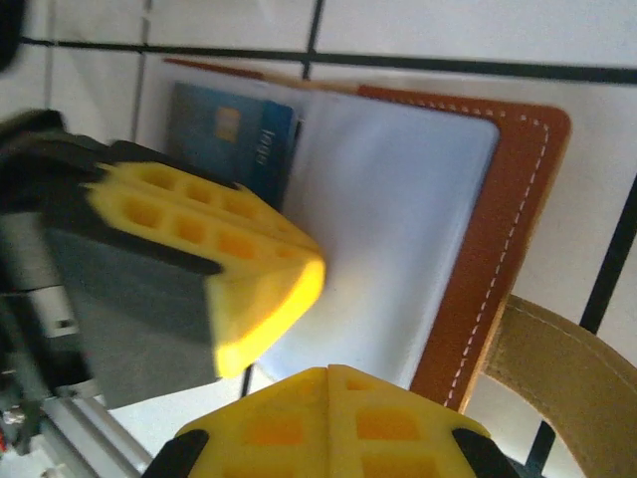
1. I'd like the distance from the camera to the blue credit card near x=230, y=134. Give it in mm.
Depth: 141 millimeters.
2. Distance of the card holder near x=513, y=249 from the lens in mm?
Close to 86 millimeters.
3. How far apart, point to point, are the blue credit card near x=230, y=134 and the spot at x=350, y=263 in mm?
roughly 66 millimeters
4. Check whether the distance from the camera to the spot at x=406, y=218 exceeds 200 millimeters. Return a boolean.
False
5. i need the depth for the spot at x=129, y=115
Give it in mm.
195 millimeters.
